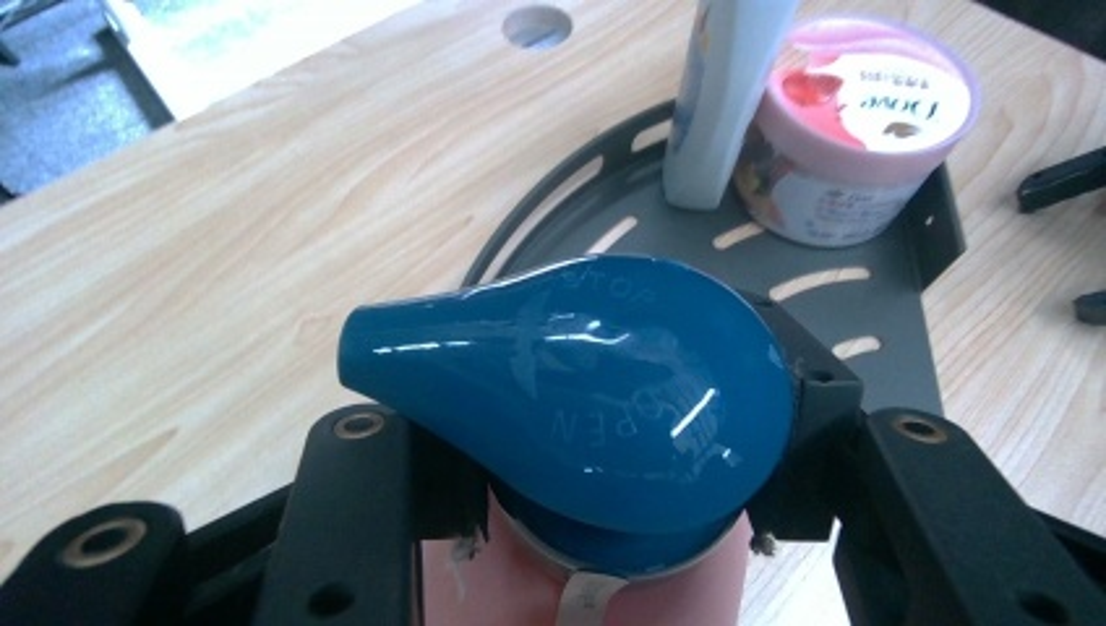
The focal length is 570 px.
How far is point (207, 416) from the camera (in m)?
0.26
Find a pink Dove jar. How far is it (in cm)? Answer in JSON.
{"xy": [869, 103], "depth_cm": 25.3}
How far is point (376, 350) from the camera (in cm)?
7.5
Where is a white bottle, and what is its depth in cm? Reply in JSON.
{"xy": [739, 32], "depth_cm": 20.8}
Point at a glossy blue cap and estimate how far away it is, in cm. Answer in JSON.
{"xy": [593, 371], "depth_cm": 7.1}
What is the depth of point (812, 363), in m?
0.08
